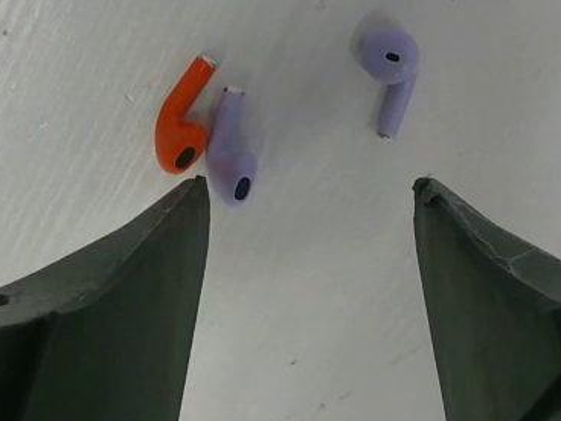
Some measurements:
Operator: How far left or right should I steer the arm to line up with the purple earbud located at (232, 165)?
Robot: 0.9 inches to the left
